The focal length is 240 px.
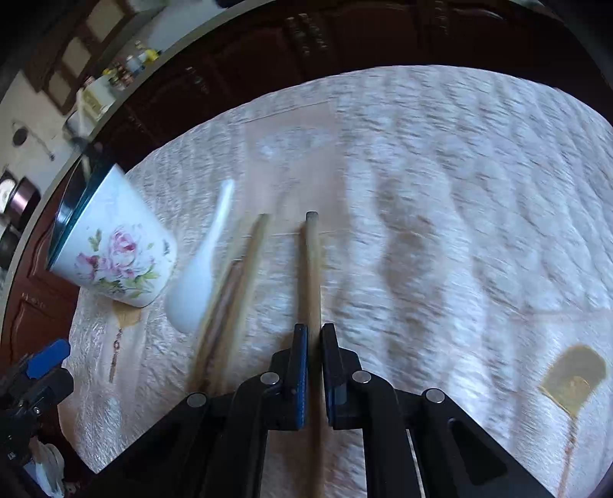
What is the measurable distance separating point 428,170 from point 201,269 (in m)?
0.190

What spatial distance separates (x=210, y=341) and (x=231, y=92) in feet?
2.873

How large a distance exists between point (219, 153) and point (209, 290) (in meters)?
0.153

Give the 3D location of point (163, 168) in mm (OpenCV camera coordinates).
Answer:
(-196, -141, 253)

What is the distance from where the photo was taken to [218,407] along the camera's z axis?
0.221 ft

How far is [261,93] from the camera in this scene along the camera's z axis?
0.643m

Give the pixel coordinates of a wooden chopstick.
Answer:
(312, 268)

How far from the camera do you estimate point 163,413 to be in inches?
5.24

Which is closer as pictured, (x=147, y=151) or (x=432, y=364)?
(x=432, y=364)

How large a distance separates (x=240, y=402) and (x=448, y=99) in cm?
24.5

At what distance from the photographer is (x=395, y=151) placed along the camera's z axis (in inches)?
6.14

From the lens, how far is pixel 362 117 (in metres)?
0.165

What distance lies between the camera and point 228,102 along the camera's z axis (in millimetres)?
676

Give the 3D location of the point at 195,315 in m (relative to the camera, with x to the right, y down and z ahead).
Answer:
(-0.084, 0.032, 0.161)

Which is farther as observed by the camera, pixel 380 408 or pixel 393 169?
pixel 393 169

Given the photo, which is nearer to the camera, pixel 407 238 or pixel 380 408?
pixel 380 408

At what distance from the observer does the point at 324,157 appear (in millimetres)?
178

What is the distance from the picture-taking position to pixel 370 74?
155 mm
